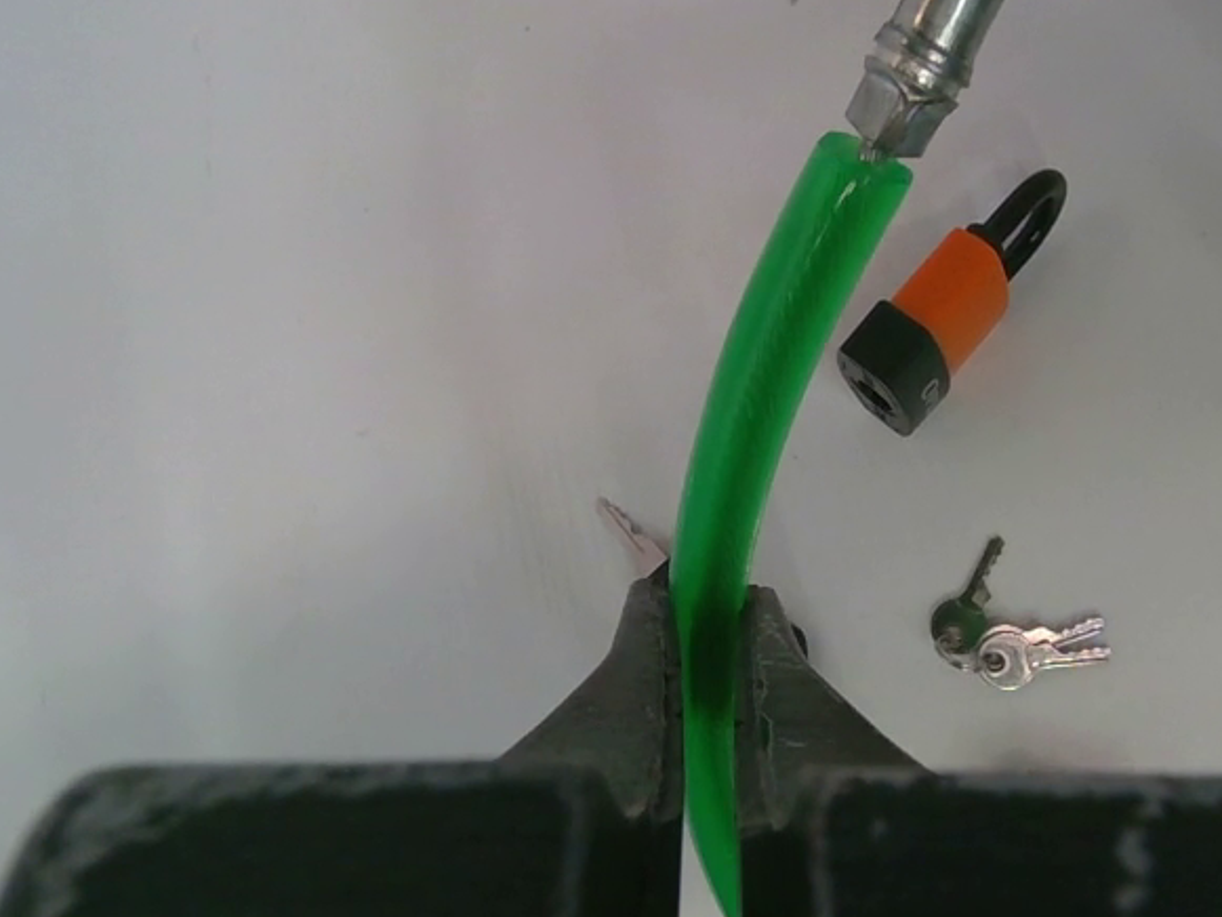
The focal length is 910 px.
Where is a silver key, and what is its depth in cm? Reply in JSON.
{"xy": [1016, 650], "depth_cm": 23.1}
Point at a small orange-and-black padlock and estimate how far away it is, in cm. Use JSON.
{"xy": [918, 335], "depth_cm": 20.8}
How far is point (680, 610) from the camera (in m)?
0.13
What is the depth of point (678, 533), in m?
0.13
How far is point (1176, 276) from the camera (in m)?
0.23
